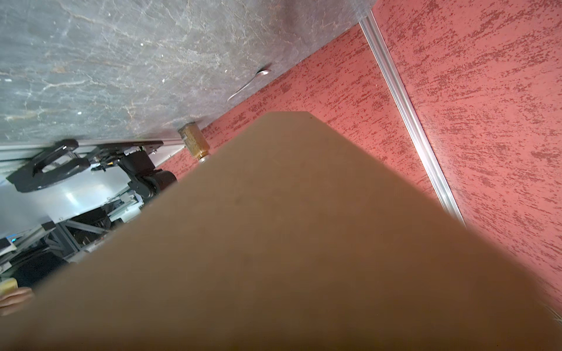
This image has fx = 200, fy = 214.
Q1. Work out how far point [406, 95] is from the camera's viewpoint.
(A) 69.5cm (B) 120.1cm
A1. A

Q2. Is it point [214, 52] or point [409, 129] that's farther from the camera?
(A) point [409, 129] (B) point [214, 52]
A2. A

Q3. Point [137, 80] vs point [47, 44]: is the first one farther from the camera?
(A) Yes (B) No
A3. A

Q4. Give me the direct distance from point [137, 80] to point [214, 52].
(A) 9.2cm (B) 13.0cm
A4. B

Q5. Looking at this photo, what's the depth of point [302, 303]?
(A) 7.5cm (B) 15.1cm
A5. A

